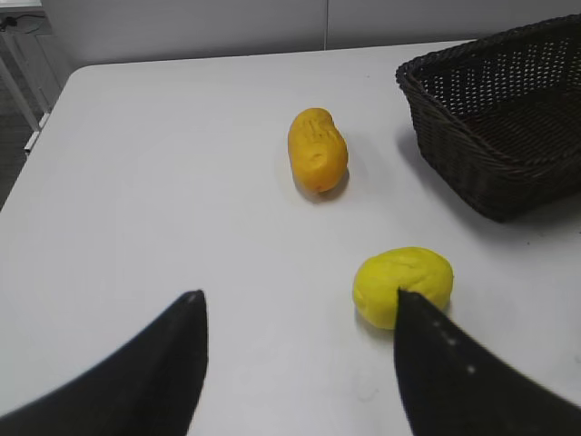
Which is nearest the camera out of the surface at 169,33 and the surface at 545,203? The surface at 545,203
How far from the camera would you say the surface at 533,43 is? About 48.5 centimetres
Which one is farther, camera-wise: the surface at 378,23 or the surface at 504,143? The surface at 378,23
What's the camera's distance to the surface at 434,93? About 47.0 centimetres
